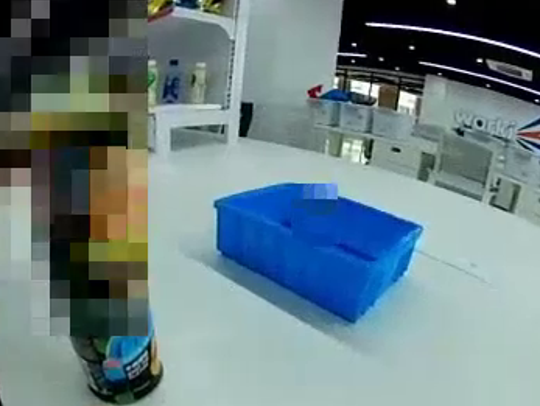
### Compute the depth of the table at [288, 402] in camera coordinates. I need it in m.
approx. 0.22 metres

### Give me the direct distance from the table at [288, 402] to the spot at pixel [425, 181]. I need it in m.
approx. 2.48 metres

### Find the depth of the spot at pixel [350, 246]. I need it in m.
approx. 0.48 metres

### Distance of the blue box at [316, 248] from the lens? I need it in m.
approx. 0.33 metres

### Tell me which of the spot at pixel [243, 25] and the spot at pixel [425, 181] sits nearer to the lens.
the spot at pixel [243, 25]

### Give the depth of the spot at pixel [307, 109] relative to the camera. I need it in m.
approx. 2.98 metres

